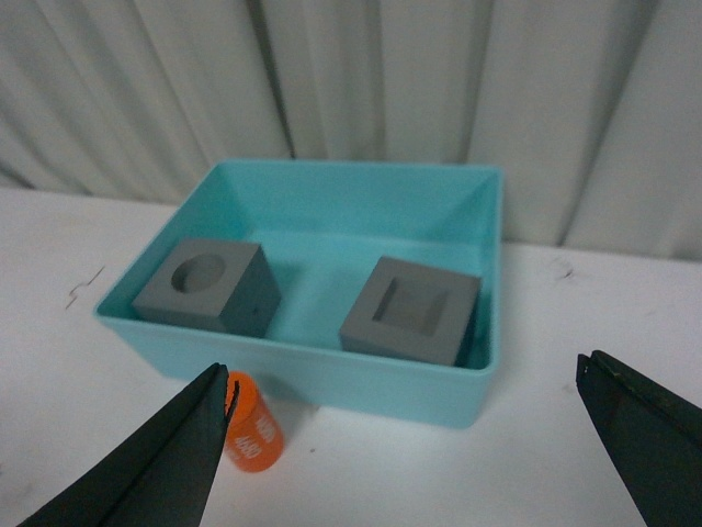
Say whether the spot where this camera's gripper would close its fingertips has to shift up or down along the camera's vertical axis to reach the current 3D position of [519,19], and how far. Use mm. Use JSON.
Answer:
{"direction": "up", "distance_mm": 211}

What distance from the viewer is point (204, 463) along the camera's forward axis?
0.284ft

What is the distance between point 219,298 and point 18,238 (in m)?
0.463

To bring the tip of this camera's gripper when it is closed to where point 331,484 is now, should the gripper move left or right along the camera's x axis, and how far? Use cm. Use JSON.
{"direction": "left", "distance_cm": 2.4}

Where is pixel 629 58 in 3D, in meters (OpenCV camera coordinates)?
(0.216, -0.164, 0.337)

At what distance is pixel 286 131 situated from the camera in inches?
19.54

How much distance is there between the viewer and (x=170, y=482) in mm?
74

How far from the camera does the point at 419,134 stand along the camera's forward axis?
43.1cm

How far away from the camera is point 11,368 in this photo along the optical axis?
0.465 meters

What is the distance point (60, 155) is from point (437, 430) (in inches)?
25.14

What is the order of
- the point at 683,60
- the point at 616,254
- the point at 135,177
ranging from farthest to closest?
the point at 135,177
the point at 616,254
the point at 683,60

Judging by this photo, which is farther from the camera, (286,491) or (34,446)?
(34,446)

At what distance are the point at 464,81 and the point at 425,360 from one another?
0.246 metres

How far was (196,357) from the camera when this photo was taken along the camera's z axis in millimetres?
366

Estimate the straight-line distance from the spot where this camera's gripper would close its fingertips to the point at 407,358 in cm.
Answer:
22.7

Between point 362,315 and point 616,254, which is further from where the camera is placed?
point 616,254

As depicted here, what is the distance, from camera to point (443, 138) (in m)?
0.430

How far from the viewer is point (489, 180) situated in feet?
1.437

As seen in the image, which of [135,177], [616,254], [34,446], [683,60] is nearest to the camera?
[683,60]

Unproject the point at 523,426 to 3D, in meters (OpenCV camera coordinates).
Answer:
(0.141, 0.129, 0.356)

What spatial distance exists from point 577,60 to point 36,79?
596mm

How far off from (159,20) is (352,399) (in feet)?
1.283

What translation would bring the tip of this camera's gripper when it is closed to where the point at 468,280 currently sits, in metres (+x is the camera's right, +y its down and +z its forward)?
(0.089, -0.013, 0.261)

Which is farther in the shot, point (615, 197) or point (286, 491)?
point (615, 197)

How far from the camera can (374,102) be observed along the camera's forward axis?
43.2 centimetres

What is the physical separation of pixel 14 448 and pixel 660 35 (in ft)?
2.045

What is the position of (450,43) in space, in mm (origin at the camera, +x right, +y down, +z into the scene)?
(81, -185, 357)
